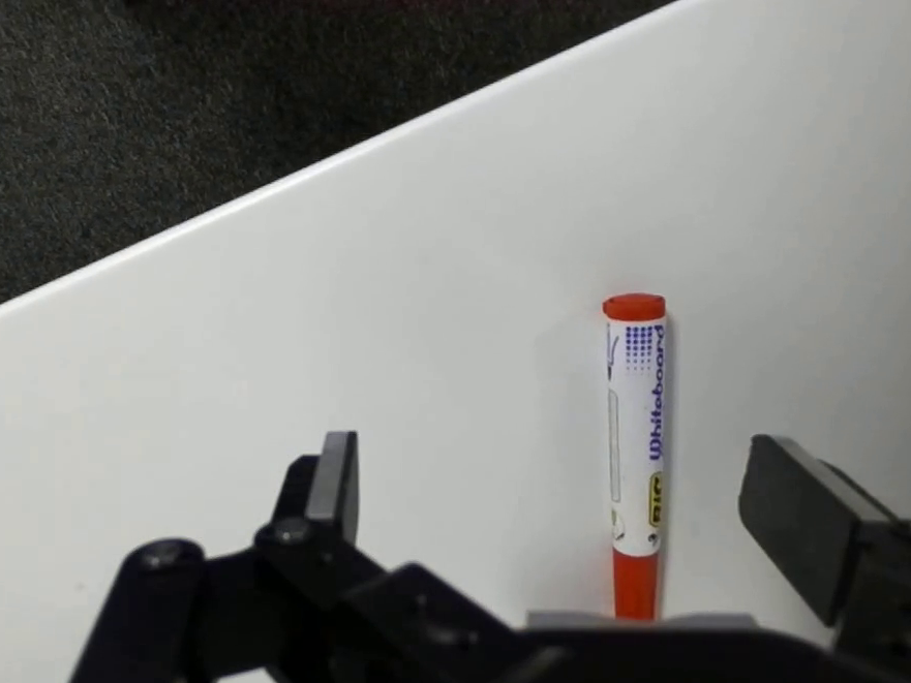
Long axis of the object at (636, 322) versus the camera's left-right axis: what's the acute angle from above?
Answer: 85 deg.
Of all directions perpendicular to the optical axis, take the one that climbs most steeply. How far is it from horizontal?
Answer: 15 deg.
